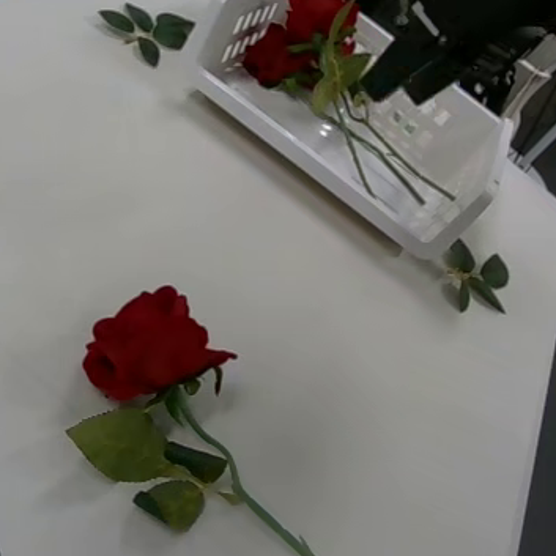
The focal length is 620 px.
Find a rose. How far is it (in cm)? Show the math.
Position in the image: (150, 342)
Edge pixels: (93, 382), (194, 321)
Size in pixels = sqrt((194 - 93)^2 + (382 - 321)^2) = 118 px
Physical size ≈ 7.6 cm
Depth = focal length * physical size / size in pixels = 620 * 7.6 / 118 = 39.9 cm
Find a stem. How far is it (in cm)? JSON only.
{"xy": [298, 545], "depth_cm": 41.1}
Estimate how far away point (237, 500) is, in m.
0.41
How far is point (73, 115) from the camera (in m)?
0.59
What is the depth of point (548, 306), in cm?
80.4
